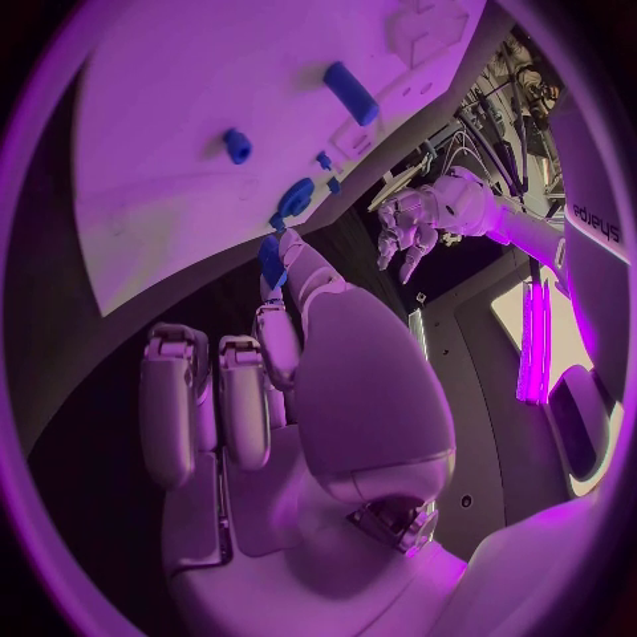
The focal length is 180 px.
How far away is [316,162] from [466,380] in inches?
83.90

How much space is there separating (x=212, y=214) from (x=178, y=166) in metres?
0.076

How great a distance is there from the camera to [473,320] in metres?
1.862

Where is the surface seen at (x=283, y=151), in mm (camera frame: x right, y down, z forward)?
(-27, -119, 132)

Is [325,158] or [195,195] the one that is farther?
[325,158]

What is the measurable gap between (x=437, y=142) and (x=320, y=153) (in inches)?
52.67

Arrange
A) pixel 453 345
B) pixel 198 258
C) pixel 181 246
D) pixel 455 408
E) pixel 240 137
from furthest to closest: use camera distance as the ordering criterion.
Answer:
pixel 453 345, pixel 455 408, pixel 198 258, pixel 181 246, pixel 240 137

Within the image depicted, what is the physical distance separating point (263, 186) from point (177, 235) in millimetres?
93

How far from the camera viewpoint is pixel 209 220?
0.140m

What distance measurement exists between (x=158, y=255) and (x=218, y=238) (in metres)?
0.076

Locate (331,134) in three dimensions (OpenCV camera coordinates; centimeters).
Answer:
(1.9, -16.0, 15.6)

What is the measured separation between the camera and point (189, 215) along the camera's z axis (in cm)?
11.2

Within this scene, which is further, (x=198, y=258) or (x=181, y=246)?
(x=198, y=258)

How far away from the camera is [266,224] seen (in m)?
0.255

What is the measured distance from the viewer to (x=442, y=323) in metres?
2.335

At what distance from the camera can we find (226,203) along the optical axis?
0.140 m

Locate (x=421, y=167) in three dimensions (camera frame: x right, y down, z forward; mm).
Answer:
(883, -989, 1114)

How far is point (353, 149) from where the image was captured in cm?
20.7

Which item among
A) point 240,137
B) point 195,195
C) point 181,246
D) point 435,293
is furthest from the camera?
point 435,293

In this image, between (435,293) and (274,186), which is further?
(435,293)

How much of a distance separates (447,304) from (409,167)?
6.960ft

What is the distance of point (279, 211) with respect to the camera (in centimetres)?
23.4

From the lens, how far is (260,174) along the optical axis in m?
0.141
